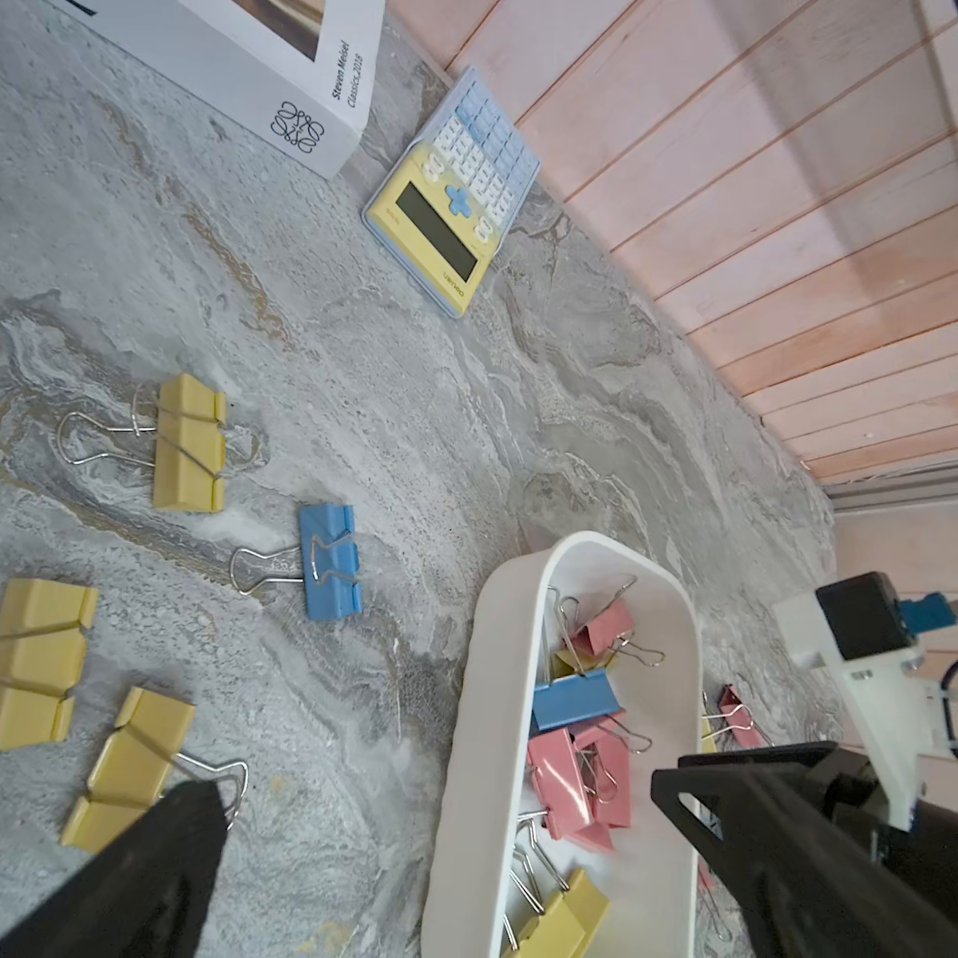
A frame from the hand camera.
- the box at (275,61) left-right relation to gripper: left
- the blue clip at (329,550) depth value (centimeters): 24
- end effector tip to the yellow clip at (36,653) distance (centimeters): 17
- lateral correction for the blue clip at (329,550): left
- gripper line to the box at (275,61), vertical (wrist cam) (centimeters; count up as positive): +14
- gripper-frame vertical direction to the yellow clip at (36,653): down
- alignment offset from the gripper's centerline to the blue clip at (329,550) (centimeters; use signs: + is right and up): -7, -5
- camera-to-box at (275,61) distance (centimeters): 24
